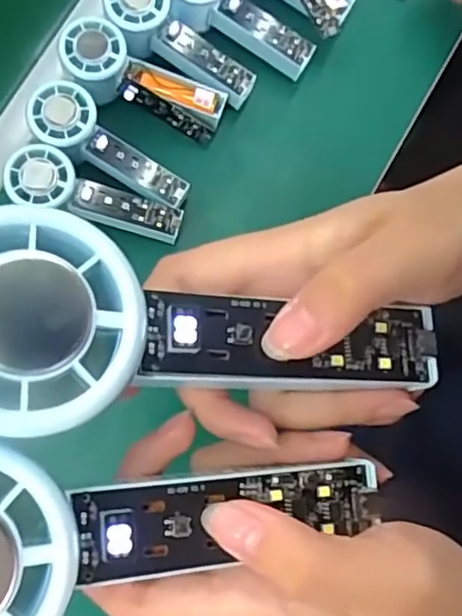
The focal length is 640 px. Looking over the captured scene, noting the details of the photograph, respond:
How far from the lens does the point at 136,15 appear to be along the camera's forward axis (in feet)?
1.807

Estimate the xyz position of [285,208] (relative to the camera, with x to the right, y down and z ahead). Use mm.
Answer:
(51, -94, 612)

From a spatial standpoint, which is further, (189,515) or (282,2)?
(282,2)

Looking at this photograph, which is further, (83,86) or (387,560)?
(83,86)

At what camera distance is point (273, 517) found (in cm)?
17.6

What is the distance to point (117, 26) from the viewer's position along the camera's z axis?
552 mm

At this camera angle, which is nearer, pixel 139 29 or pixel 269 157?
pixel 139 29

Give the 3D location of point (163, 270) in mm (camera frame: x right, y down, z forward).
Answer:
(-23, -13, 214)

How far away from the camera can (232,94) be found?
581mm

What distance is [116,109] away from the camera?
56.3cm

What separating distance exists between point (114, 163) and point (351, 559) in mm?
448

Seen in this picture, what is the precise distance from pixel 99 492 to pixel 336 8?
55.0 cm

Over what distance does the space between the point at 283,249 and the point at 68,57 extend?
1.388ft

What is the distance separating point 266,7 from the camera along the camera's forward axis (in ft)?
1.928

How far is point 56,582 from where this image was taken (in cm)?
14.9

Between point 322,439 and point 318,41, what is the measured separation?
48.8cm

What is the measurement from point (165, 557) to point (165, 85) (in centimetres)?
48.1

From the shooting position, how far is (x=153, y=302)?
18.0cm

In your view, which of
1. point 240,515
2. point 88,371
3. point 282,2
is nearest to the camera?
point 88,371

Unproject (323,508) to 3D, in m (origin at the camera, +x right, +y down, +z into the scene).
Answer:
(0.028, 0.062, 0.196)

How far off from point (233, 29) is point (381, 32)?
0.525 feet

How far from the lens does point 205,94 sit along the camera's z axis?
0.569 metres

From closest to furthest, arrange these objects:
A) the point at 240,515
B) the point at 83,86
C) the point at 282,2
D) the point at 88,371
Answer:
the point at 88,371, the point at 240,515, the point at 83,86, the point at 282,2
